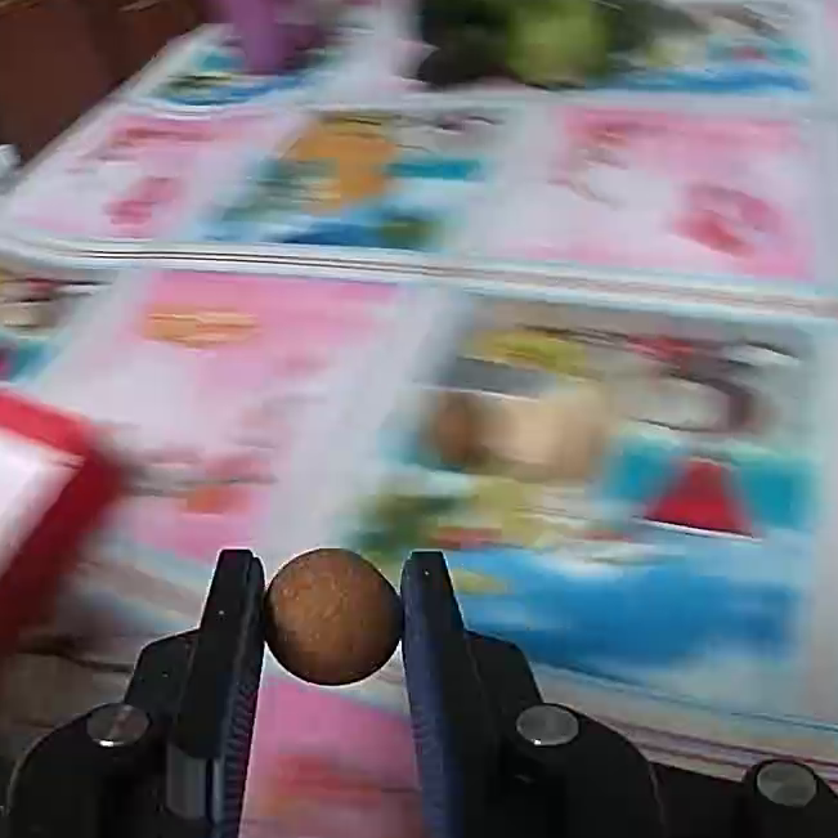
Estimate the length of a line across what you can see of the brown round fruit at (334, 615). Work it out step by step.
Physical size ≈ 2.0 cm
Edges: (334, 549), (334, 684)
Apparent size = 684 − 549 = 135 px
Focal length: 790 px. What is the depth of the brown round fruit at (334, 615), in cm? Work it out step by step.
Depth = focal length × physical size ÷ apparent size = 790 × 2.0 ÷ 135 = 11.7 cm
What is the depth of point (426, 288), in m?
0.286
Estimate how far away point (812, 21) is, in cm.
36.7
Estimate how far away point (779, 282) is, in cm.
23.8
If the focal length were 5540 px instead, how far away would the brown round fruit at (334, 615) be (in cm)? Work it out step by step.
Depth = focal length × physical size ÷ apparent size = 5540 × 2.0 ÷ 135 = 82.1 cm
